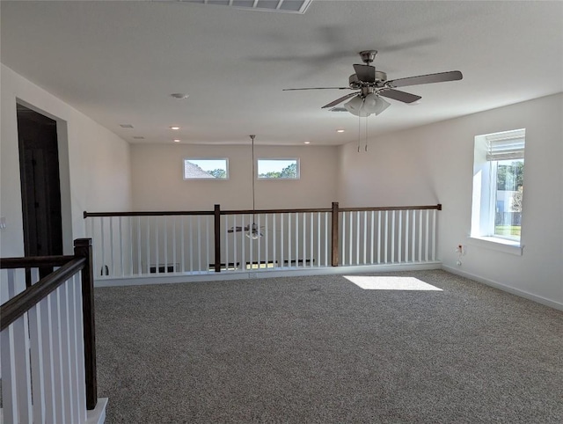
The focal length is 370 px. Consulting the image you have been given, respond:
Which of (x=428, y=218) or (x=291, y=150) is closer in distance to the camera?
(x=428, y=218)

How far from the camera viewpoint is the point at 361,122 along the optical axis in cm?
598

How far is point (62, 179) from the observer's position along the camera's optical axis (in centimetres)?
447

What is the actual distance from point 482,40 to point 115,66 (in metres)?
2.76

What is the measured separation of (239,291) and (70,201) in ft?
7.67

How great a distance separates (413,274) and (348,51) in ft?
12.7

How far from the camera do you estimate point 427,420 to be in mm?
2156

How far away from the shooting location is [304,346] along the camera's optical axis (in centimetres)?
313

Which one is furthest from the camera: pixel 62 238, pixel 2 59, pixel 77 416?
pixel 62 238

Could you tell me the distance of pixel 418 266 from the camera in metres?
5.83

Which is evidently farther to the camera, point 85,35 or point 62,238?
point 62,238

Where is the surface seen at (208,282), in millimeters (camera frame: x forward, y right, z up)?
(5133, -1006, -982)

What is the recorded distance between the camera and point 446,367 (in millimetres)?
2773

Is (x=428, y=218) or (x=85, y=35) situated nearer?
(x=85, y=35)

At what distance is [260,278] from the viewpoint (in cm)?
531

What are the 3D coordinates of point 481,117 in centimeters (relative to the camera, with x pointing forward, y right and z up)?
(496, 268, 127)

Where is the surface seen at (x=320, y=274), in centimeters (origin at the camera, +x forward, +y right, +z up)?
(552, 58, -94)

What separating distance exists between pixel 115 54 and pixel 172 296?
2.82 meters

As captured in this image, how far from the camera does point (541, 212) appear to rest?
4.20 meters

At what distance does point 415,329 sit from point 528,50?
247cm

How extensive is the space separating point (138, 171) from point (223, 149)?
2100 mm

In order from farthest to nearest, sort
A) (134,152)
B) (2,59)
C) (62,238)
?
(134,152) → (62,238) → (2,59)

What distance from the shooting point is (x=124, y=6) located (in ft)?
6.64
